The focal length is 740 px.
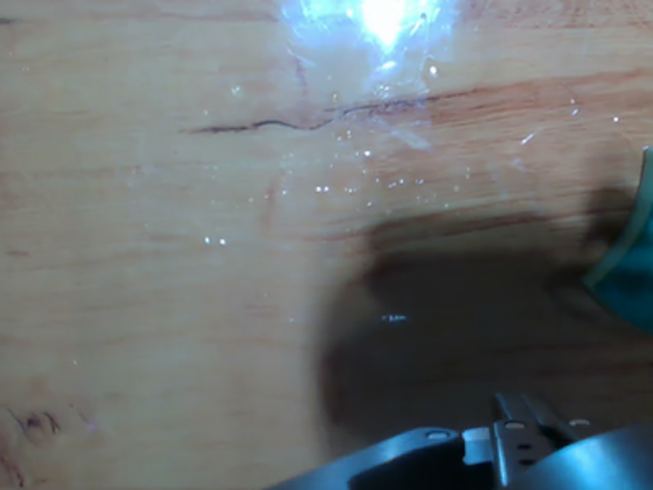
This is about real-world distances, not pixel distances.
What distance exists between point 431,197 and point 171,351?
0.578 feet

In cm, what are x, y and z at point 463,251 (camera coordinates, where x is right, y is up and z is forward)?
(7.9, -0.4, 41.8)

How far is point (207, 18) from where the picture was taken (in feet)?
1.321

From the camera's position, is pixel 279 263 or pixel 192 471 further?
pixel 192 471

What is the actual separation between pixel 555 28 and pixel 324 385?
24.1cm

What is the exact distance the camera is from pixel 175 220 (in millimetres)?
427

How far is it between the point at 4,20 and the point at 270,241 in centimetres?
18.2

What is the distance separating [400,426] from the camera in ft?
1.451

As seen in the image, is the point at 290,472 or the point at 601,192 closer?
the point at 601,192

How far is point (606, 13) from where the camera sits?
385mm

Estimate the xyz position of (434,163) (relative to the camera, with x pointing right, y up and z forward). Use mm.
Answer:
(60, 46, 408)

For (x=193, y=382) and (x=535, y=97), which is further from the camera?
(x=193, y=382)

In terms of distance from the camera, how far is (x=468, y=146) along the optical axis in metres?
0.405

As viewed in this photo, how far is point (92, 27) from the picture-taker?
1.341 feet

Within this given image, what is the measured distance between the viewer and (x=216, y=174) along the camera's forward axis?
419mm

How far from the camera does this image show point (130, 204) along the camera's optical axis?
1.400 ft

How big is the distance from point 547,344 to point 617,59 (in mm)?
166

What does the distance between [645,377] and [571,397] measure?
4.5 cm

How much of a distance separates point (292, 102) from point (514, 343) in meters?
0.188

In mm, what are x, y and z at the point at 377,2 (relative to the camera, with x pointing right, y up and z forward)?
(27, 129, 394)

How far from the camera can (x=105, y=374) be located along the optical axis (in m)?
0.449
